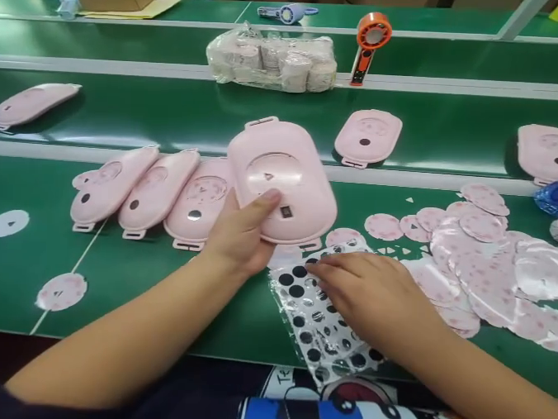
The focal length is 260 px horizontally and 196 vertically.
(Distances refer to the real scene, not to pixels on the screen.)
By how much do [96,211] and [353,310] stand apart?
341 millimetres

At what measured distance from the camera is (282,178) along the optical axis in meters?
0.251

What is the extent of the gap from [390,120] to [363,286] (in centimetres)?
38.1

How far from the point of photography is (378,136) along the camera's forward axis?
42.0 centimetres

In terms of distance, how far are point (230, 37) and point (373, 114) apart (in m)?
0.351

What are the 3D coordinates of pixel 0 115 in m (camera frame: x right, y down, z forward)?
(-0.528, -0.238, 0.475)

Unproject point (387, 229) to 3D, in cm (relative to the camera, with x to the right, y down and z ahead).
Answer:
(14.5, 3.5, 35.0)

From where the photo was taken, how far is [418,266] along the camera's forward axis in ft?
1.058

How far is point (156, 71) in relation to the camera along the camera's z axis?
581 mm

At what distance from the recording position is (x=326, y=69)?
0.486 m

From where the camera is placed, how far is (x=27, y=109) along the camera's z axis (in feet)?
1.569

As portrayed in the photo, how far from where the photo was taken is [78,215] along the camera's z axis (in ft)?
1.149

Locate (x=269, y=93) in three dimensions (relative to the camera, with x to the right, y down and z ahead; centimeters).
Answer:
(-2.1, -34.8, 56.0)

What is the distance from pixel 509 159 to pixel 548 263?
238 mm

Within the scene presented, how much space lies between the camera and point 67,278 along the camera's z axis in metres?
0.323

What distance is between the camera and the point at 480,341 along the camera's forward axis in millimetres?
284

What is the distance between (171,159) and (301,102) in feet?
1.213
